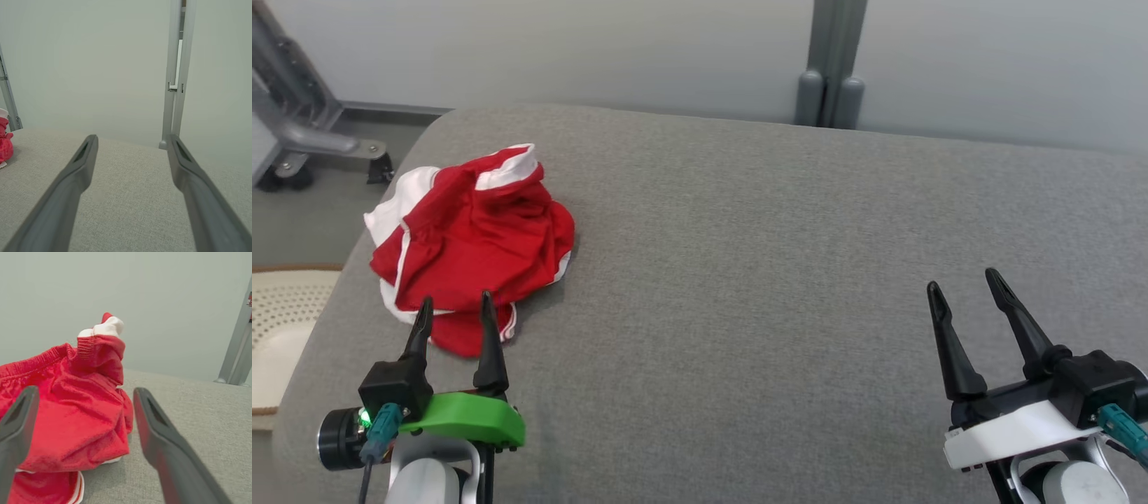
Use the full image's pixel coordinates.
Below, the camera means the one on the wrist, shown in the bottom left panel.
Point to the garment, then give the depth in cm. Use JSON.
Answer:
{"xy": [64, 423], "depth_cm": 21.0}

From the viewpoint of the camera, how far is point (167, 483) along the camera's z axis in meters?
0.075

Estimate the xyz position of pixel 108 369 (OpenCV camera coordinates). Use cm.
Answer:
(-1.9, -0.9, 25.5)

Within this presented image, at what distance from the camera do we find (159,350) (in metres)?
0.780

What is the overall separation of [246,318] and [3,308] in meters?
0.746

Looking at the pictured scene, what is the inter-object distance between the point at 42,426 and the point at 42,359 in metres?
0.089

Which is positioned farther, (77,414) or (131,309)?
(131,309)

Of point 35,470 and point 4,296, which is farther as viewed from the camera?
point 4,296

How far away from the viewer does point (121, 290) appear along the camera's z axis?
27.90 inches

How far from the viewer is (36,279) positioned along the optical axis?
0.707 meters

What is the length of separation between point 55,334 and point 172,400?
0.530 metres

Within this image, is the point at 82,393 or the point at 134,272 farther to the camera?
the point at 134,272

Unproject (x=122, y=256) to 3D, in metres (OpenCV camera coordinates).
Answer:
(-0.011, -0.337, 0.668)

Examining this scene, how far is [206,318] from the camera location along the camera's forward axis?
2.386 feet

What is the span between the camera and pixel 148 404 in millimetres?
99

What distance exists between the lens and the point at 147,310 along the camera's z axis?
0.730 metres

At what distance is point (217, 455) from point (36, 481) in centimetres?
20.7

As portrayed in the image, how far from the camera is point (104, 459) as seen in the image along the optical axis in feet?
0.722
